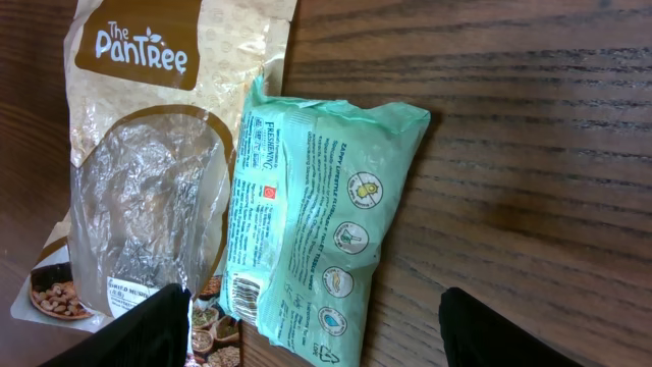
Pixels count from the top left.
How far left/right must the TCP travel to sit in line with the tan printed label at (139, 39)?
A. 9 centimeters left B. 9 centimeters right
A. 9 centimeters left
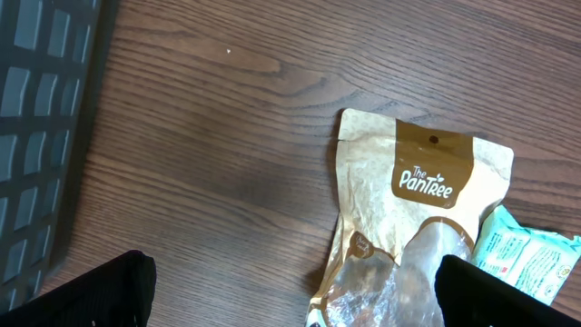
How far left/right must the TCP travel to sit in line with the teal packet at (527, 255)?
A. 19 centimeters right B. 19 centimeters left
A. 19 centimeters right
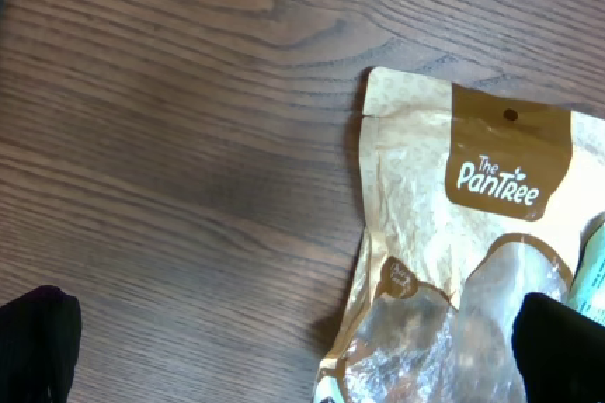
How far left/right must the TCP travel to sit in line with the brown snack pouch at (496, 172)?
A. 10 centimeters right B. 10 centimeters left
A. 10 centimeters right
